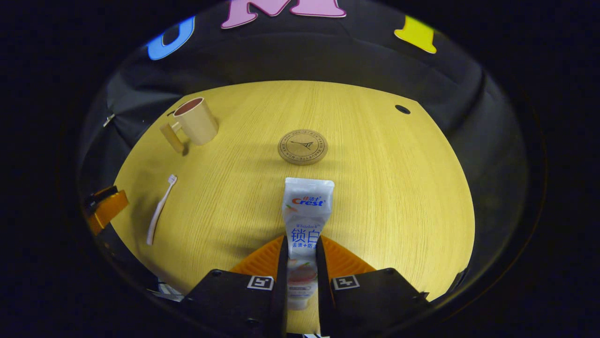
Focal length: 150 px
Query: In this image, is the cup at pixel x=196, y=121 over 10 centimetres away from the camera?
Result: Yes.
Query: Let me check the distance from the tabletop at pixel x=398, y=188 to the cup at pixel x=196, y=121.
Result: About 41 centimetres.
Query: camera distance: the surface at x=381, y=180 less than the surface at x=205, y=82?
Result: Yes.
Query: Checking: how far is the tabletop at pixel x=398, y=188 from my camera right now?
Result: About 23 centimetres.
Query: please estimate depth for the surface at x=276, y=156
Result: About 27 centimetres.
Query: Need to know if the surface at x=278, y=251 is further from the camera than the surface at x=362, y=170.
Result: No.
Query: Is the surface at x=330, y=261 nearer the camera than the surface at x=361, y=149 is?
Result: Yes.
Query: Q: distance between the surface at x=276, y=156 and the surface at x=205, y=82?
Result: About 59 centimetres.
